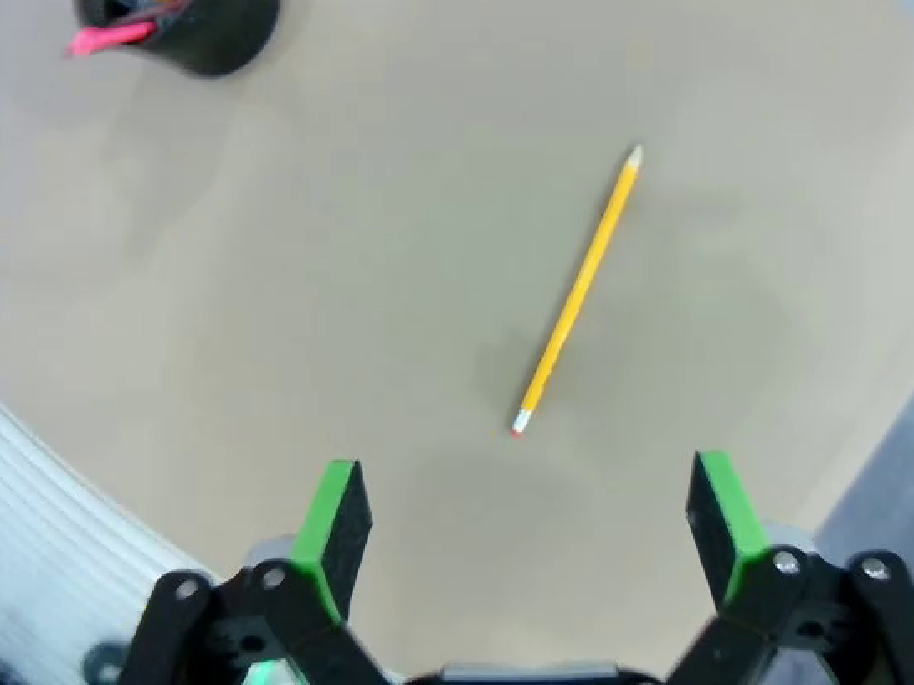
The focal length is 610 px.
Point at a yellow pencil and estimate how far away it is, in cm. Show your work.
Location: (576, 288)
Edges: (517, 434), (640, 148)
Apparent size = sqrt((640 - 517)**2 + (434 - 148)**2) = 311 px
True size ~ 17.9 cm
Depth = focal length * true size / apparent size = 610 * 17.9 / 311 = 35.1 cm
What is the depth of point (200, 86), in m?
0.317
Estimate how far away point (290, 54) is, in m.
0.317
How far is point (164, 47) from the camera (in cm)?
24.6
